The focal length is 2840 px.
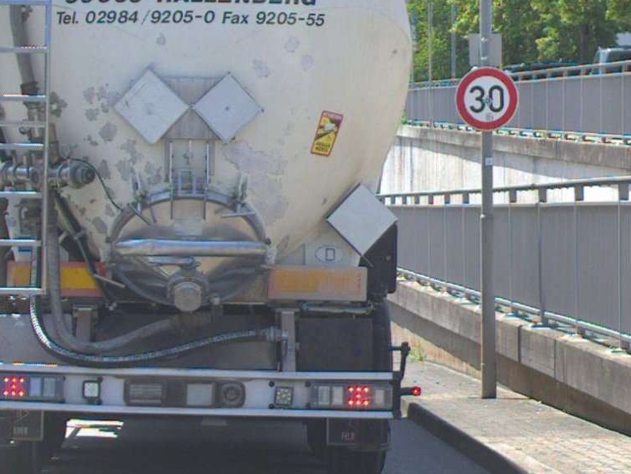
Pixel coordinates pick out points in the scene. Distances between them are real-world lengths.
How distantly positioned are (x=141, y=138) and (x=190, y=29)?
644mm

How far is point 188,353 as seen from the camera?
50.5ft

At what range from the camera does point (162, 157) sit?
602 inches

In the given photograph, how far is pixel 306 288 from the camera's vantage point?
15.8m

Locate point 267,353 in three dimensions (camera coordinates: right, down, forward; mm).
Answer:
(-266, 652, 15963)

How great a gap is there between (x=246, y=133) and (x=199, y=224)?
54cm

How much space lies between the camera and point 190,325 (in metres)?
15.7

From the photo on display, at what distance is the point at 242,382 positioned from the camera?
15.2 m

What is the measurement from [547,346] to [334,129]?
10.8m

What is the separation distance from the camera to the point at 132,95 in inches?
602

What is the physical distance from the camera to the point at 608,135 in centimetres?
4923

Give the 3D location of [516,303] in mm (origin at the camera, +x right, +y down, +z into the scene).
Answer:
(2162, 719, 30648)

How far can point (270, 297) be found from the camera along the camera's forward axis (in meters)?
15.9

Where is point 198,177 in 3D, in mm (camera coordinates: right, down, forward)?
(-622, -316, 15190)

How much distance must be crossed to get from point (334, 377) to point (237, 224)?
103 cm

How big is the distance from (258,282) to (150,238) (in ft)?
2.08

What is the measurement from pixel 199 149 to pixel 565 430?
7347 mm

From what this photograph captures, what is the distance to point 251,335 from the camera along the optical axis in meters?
15.9

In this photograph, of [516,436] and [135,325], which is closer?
[135,325]
